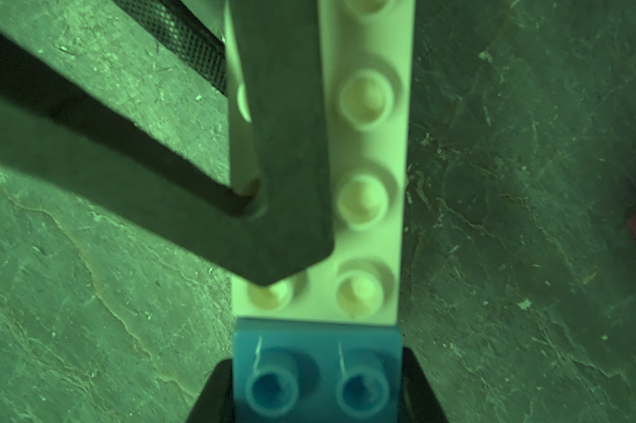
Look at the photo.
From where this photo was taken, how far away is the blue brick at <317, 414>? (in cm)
Around 7.3 centimeters.
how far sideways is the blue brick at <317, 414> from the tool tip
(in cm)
0.2 centimeters right or so.
